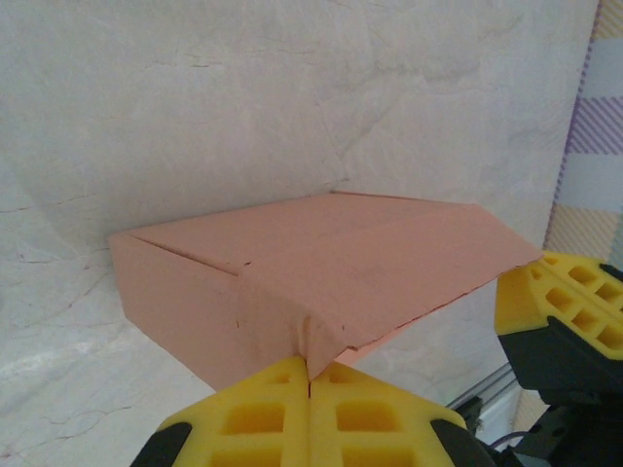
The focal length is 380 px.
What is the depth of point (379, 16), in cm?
26.1
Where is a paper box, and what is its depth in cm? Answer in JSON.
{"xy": [316, 277], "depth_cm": 10.2}
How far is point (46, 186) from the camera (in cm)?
15.7
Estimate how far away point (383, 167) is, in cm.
29.9
